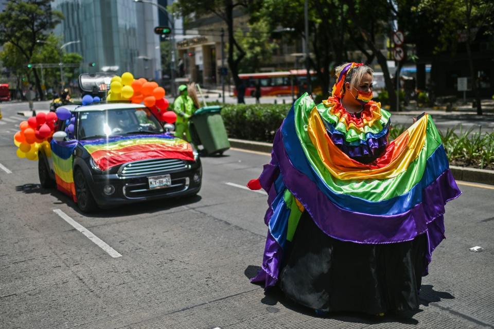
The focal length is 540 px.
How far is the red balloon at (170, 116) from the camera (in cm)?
993.8
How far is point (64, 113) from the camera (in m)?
8.883
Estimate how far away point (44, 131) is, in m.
9.500
